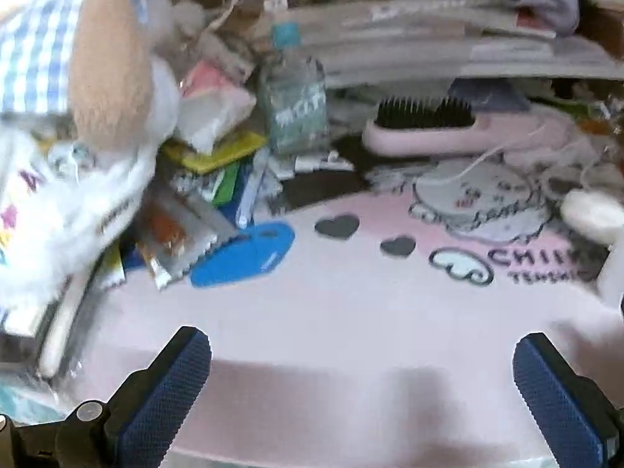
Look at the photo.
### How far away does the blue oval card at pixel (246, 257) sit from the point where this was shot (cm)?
22.8cm

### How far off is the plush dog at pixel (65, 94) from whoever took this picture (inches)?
6.0in

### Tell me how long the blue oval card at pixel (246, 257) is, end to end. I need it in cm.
6.7cm

